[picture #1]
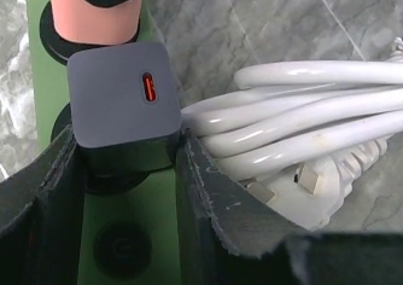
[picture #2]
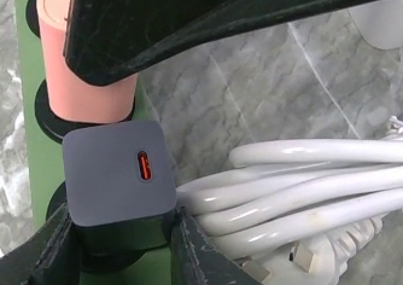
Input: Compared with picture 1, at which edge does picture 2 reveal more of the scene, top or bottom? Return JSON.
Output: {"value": "top"}
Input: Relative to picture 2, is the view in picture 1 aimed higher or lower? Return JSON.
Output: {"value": "lower"}
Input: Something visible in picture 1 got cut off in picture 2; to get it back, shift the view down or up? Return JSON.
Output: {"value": "down"}
